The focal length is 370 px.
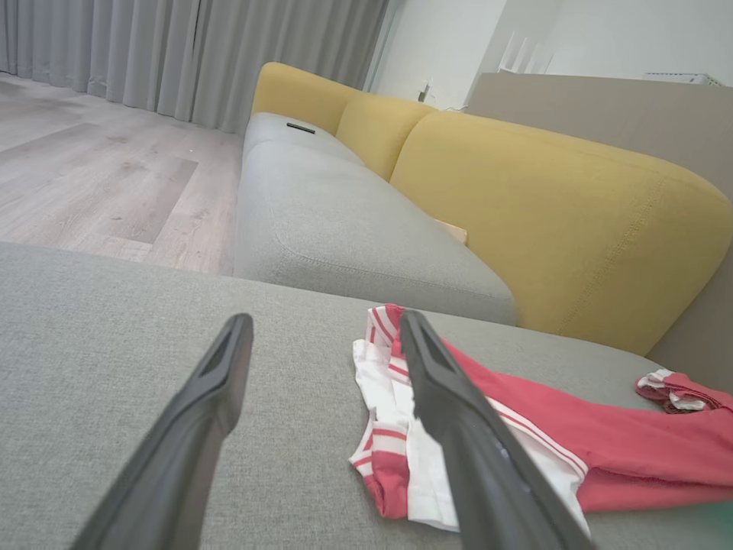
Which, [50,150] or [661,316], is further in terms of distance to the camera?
[50,150]

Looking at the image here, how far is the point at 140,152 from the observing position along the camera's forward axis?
1.939 meters

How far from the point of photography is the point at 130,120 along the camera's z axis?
2539 mm

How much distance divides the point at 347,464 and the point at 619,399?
37.7cm

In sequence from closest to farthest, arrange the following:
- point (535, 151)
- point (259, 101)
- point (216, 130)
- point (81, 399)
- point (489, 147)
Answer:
point (81, 399) < point (535, 151) < point (489, 147) < point (259, 101) < point (216, 130)

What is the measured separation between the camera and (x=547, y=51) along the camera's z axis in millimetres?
1820

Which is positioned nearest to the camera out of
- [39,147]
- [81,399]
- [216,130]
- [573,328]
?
[81,399]

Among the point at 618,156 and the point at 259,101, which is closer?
the point at 618,156

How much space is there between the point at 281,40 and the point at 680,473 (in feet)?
12.159

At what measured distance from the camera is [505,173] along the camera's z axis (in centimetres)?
103.8

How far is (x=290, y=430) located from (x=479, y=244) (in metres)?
0.909

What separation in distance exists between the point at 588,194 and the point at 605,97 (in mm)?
587

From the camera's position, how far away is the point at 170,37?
2.898 metres

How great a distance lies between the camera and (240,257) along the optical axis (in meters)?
0.787

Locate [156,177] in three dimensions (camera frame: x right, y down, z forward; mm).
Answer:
(-991, -465, 1682)

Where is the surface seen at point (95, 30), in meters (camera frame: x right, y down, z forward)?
(-2.141, -1.949, 2.729)

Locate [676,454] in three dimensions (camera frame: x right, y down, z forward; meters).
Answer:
(0.265, 0.154, 0.330)

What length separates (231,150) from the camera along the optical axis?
269.4cm

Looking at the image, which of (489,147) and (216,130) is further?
(216,130)

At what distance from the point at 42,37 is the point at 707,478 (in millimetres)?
4193

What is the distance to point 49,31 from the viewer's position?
263.5 centimetres

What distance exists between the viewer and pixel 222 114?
3276 mm

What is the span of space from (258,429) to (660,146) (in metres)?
1.193
